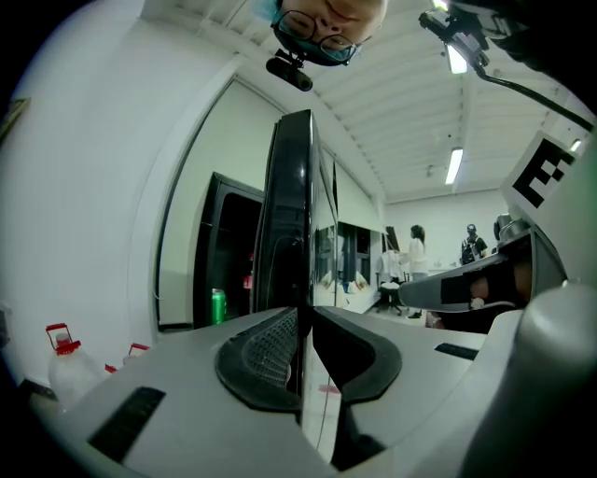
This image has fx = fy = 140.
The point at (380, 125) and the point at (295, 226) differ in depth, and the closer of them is the point at (295, 226).
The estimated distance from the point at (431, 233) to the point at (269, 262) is 450 cm.
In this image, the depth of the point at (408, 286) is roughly 13 cm.
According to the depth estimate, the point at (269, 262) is 11 cm from the camera.
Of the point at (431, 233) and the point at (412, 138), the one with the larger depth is the point at (431, 233).
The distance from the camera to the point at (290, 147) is 12 cm.
